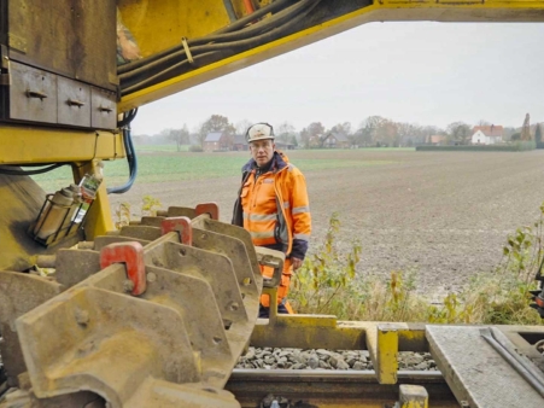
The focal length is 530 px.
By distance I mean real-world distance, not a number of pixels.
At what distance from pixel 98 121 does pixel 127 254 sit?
1.57 m

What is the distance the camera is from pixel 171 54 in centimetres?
313

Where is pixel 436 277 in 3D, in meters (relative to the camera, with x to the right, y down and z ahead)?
(2.92, 1.30, 9.40)

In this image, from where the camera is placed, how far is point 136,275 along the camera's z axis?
1716 mm

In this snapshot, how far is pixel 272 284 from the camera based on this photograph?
10.0 ft

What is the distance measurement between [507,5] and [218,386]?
228 centimetres

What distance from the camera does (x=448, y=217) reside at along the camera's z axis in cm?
1842

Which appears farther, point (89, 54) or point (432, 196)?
point (432, 196)

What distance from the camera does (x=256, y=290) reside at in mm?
2556

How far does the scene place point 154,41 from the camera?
10.8ft

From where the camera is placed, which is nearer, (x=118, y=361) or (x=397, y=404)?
(x=118, y=361)

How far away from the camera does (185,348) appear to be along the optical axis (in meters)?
1.52

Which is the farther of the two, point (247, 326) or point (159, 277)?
point (247, 326)

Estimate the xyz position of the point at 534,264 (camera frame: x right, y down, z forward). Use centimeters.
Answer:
(344, 80, 691)

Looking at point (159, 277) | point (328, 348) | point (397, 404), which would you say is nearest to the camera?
point (159, 277)

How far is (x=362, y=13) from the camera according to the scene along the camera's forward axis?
2796 millimetres

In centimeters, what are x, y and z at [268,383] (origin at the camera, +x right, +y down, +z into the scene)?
(-2, 104, 307)

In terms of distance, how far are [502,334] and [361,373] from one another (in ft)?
2.72

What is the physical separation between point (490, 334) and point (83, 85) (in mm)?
2634

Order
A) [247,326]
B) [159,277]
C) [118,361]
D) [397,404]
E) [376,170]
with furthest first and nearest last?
1. [376,170]
2. [397,404]
3. [247,326]
4. [159,277]
5. [118,361]

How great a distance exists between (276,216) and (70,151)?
78.5 inches

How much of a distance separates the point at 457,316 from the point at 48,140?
4323 mm

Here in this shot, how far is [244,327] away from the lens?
210cm
